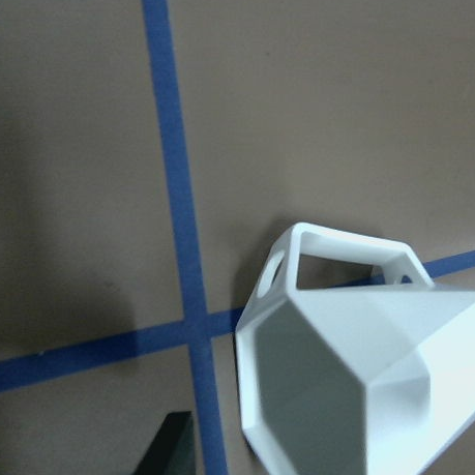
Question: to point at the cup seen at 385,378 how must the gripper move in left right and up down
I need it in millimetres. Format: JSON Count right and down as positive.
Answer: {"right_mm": 14, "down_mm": -14}

